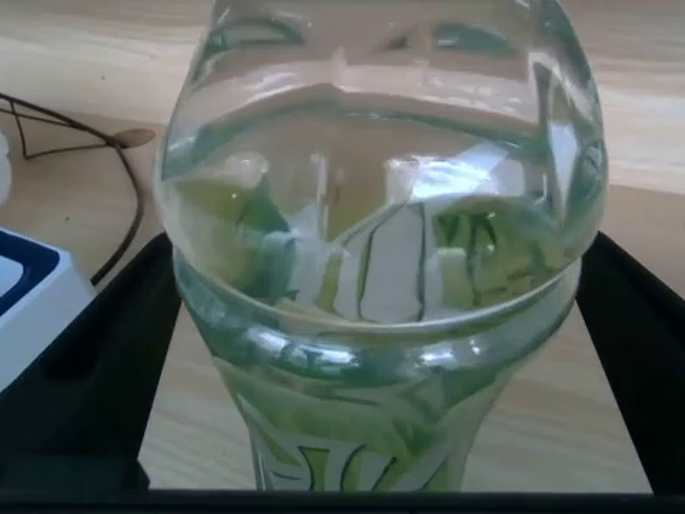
Question: By how much does the camera's distance to pixel (113, 36) exceed its distance to pixel (501, 471)? I need it in cm. No need to be exact. Don't use digits.
Answer: Twenty-five centimetres

Question: Compute the depth of pixel (183, 353) in camera coordinates. I need it in cm. No need to be exact. Don't use digits.
Answer: Twenty-five centimetres

Question: Find the distance between pixel (183, 353) and pixel (521, 427). I need it in cm. No need to be exact. Don't use digits.
Answer: Seventeen centimetres

Question: Pixel (107, 194) is it farther from camera than pixel (473, 480)? Return a boolean.
Answer: True

